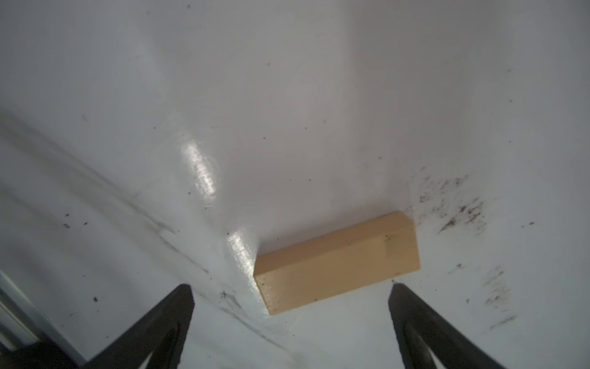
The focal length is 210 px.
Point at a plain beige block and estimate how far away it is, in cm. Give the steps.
Pixel: (367, 252)
Edges: (258, 287), (416, 238)
Apparent span = sqrt((416 - 258)^2 + (287 - 238)^2) = 165 px
Actual span: about 8.6 cm
Depth = focal length * actual span / apparent span = 210 * 8.6 / 165 = 10.9 cm
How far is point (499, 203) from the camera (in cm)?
12.2
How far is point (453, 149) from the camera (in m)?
0.111
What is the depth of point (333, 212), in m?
0.116
